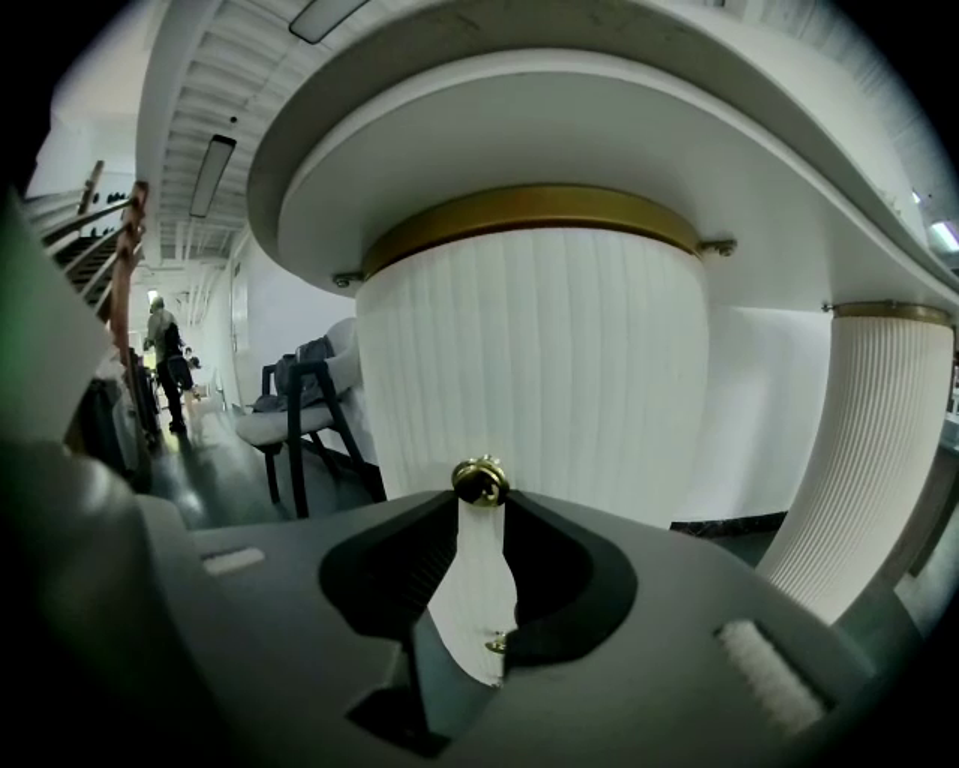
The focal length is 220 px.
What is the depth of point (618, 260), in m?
0.086
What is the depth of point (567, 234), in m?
0.087
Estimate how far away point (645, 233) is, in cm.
8.3
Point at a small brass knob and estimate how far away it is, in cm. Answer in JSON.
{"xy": [481, 482], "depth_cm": 10.6}
